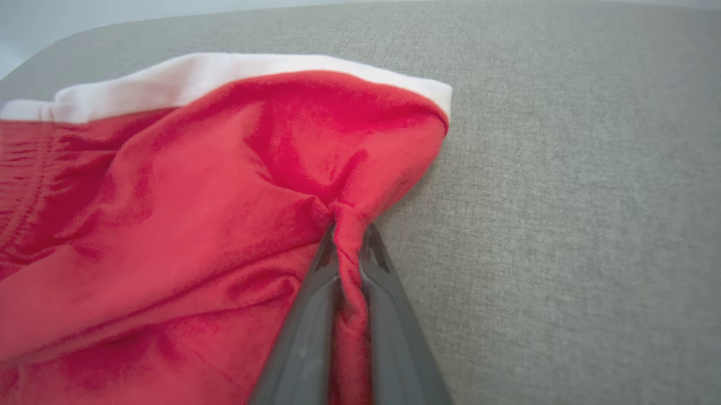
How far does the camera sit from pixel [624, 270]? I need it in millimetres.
Roughly 93 millimetres.

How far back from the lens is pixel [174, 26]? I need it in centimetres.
Roughly 27.3 centimetres.

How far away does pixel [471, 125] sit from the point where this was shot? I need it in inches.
Roughly 5.3 inches.

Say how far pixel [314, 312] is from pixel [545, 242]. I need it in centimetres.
Roughly 8.9 centimetres.

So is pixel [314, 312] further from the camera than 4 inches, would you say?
No.

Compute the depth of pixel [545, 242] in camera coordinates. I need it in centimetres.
Roughly 10.2 centimetres.

